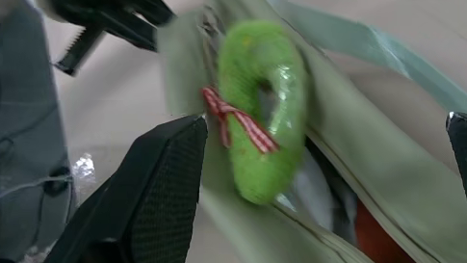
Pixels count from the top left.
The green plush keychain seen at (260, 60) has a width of 38 millimeters.
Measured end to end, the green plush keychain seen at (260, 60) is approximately 85 millimeters.
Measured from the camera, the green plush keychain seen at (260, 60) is 174 millimeters away.
